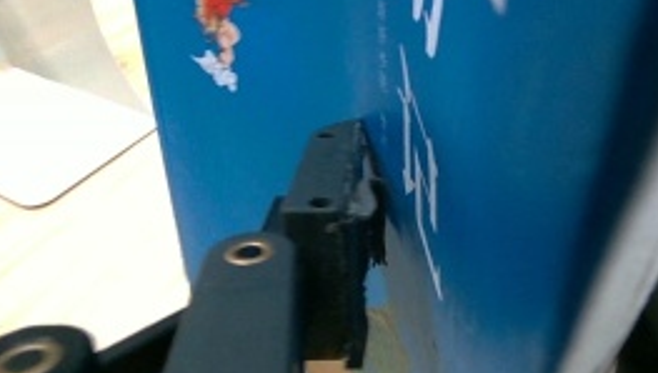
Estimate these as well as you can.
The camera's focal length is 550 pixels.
the bookend at x=11, y=131–the point at x=329, y=314 distance ... 31.0 centimetres
the point at x=313, y=336–the point at x=203, y=189 distance ... 10.9 centimetres
the point at x=361, y=131–the point at x=323, y=264 distance ... 3.8 centimetres
the point at x=51, y=211–the point at x=344, y=336 distance ... 24.1 centimetres
